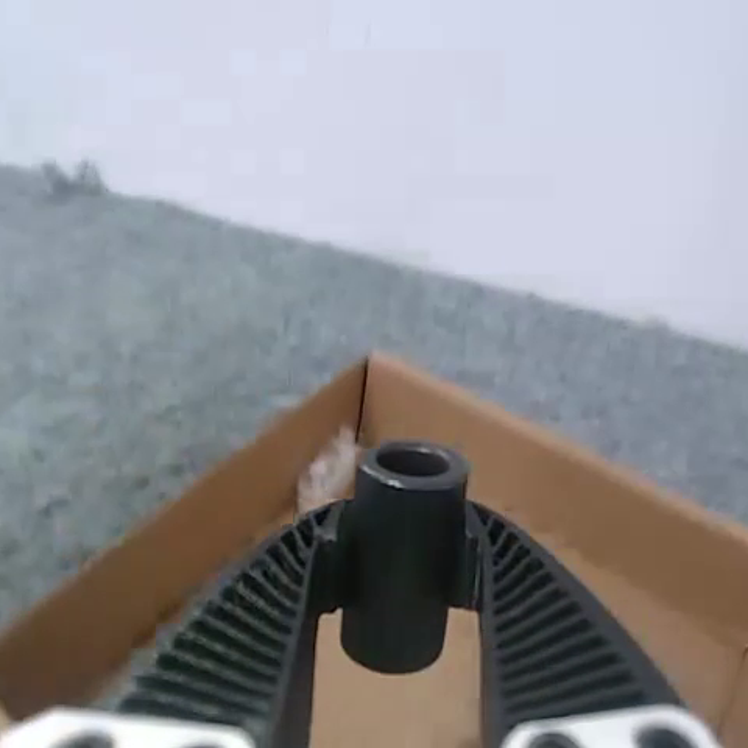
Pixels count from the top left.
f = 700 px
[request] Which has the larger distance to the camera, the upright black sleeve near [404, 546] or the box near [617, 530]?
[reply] Probably the box.
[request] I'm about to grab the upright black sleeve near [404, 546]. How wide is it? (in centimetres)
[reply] Just about 2.1cm.
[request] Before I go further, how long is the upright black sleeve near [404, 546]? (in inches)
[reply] Probably 1.5in.
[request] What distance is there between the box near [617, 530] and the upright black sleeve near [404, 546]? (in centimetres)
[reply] Just about 13.6cm.
